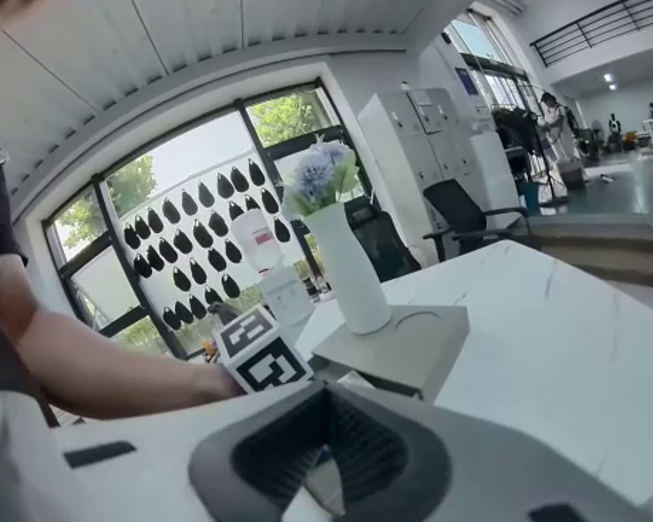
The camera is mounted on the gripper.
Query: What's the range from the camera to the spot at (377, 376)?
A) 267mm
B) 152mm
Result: A
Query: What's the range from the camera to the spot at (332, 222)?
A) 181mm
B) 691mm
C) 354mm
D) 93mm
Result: C
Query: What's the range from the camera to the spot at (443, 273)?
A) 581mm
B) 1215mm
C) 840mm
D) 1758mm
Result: A
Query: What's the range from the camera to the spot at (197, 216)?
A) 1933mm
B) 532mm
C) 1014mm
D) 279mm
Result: A
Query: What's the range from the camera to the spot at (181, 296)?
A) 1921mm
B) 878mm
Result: A
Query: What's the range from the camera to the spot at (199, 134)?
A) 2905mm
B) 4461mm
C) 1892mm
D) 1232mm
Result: C
